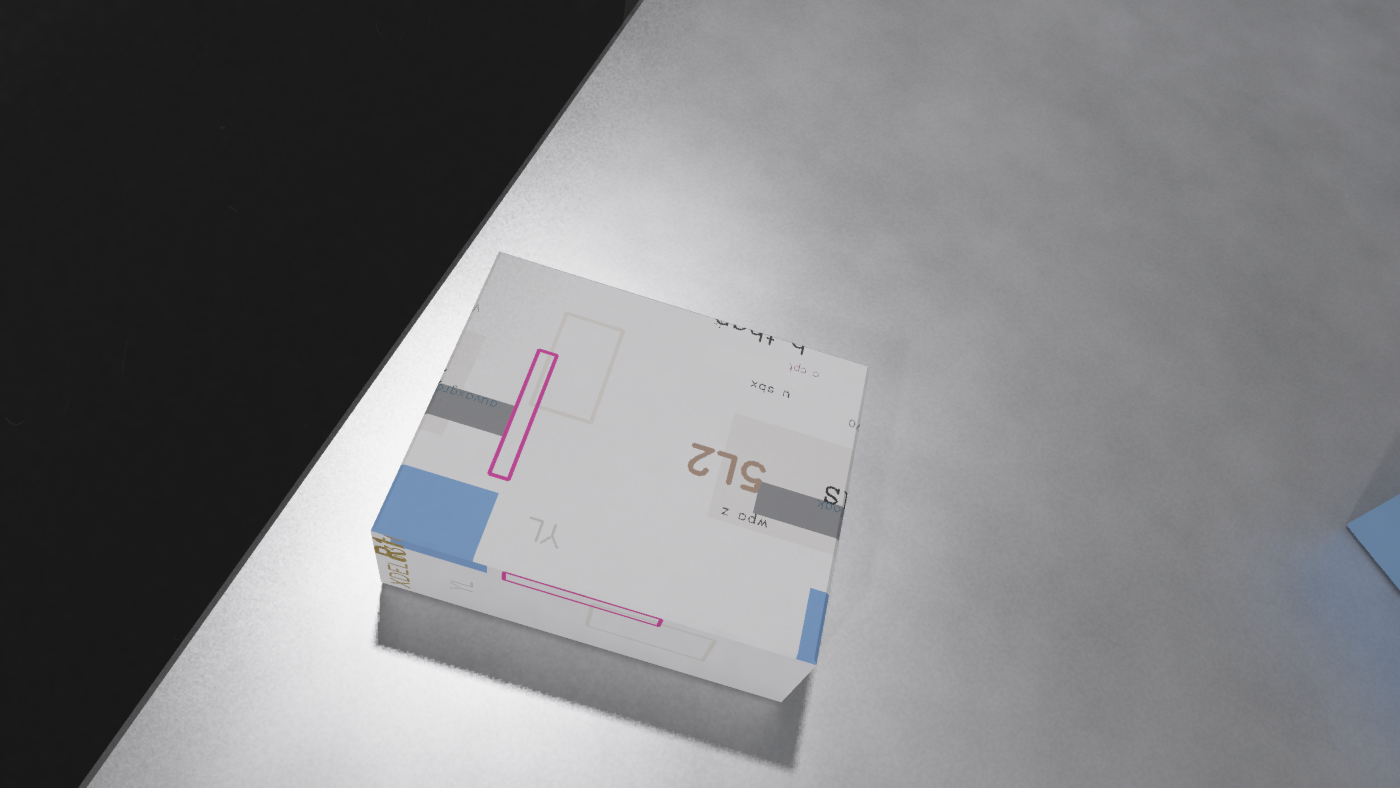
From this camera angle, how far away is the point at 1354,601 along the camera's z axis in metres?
0.246

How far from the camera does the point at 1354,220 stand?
12.51 inches

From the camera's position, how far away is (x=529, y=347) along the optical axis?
208mm

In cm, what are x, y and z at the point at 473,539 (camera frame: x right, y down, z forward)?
(-4.0, 2.6, 18.5)

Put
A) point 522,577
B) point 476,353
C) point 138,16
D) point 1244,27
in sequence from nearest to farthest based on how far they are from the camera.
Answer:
point 522,577 < point 476,353 < point 138,16 < point 1244,27

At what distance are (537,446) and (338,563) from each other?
48 millimetres

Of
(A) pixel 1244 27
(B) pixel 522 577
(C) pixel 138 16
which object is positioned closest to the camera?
(B) pixel 522 577

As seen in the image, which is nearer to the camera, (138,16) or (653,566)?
(653,566)

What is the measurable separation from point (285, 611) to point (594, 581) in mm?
63

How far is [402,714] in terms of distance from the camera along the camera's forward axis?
0.193 m

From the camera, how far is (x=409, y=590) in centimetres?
20.4

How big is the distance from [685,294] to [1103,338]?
112 mm

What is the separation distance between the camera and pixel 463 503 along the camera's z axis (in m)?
0.188

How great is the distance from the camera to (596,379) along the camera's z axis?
0.679 ft

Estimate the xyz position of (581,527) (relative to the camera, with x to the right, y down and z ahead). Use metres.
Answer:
(-0.022, 0.024, 0.190)

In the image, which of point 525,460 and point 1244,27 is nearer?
point 525,460

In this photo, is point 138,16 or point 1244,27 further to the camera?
point 1244,27

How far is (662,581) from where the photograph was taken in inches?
7.38

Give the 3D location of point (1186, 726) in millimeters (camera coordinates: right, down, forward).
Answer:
(104, 71, 221)

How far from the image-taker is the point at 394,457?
0.219 meters

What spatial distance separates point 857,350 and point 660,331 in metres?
0.062

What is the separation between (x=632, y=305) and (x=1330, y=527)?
18.1 cm

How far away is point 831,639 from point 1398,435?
0.173 metres
